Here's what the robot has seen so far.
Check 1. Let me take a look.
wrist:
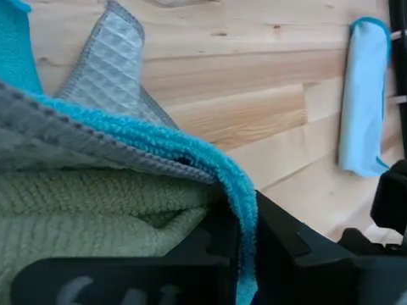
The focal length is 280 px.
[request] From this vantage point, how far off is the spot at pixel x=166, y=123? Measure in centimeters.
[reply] 18.6 cm
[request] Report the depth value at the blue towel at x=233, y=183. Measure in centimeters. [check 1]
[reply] 8.3 cm
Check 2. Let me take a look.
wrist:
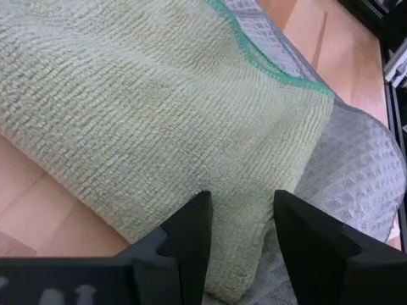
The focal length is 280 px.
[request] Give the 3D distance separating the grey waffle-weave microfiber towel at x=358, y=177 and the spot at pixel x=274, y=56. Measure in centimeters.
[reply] 8.5 cm
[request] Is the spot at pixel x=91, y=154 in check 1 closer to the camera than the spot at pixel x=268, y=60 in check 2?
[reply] yes
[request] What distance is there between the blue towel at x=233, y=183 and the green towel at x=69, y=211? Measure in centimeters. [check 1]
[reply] 5.0 cm
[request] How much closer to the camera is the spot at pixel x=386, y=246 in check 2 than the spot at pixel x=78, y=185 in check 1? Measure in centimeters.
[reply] 2.4 cm
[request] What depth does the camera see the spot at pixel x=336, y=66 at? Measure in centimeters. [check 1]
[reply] 33.4 cm
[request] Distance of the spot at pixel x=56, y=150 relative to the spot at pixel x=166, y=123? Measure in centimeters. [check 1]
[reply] 11.3 cm
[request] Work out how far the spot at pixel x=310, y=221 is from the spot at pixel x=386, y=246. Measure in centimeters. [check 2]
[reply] 1.9 cm
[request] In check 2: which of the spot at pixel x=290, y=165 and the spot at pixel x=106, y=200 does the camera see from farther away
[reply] the spot at pixel x=290, y=165
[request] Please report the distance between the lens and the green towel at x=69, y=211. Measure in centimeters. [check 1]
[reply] 8.3 cm
